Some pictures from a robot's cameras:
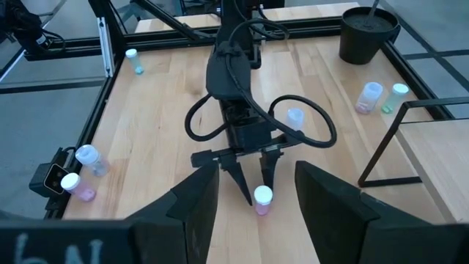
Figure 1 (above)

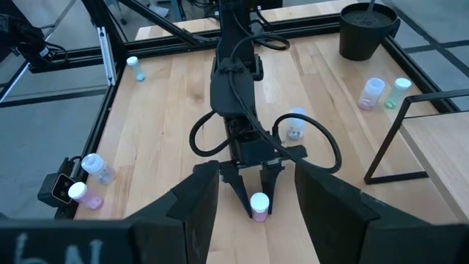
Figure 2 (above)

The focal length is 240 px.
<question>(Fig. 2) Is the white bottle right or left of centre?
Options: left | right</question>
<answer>right</answer>
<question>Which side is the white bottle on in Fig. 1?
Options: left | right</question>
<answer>right</answer>
